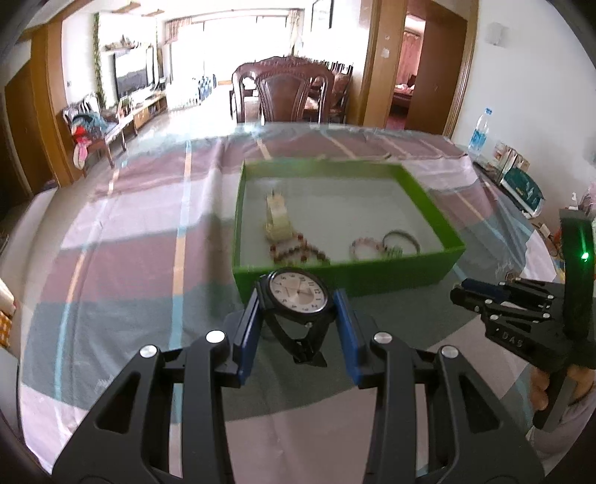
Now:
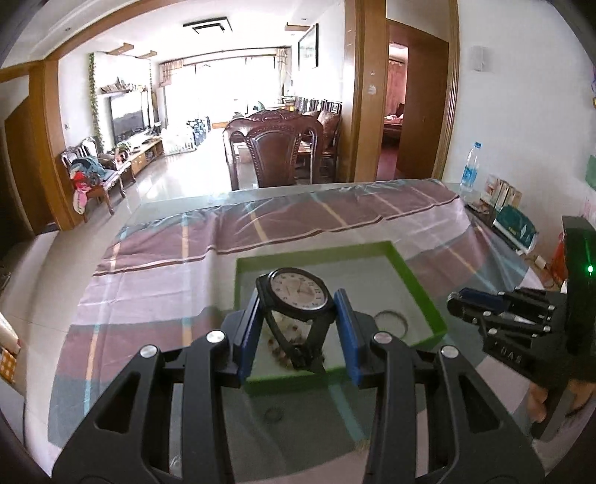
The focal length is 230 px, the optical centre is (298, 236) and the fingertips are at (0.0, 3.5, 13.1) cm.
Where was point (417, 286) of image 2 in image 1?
[428, 203]
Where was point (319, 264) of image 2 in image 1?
[328, 178]
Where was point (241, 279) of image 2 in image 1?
[245, 188]
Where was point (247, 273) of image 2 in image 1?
[250, 181]
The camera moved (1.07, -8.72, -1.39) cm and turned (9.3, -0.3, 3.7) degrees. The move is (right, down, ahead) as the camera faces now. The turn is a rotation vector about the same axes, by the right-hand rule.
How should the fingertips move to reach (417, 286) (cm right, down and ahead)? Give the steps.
Match in image 1: (428, 203)
Lens distortion: too large to triangulate
Depth ~ 31.7 cm
Right of the camera ~ 18.5 cm
Down from the camera ~ 7.8 cm
From the fingertips = (right, down, depth) - fingertips = (18.5, 7.8, 31.7) - (0.0, 3.5, 13.1) = (18.5, 4.3, 18.6) cm
Between the fingers? no
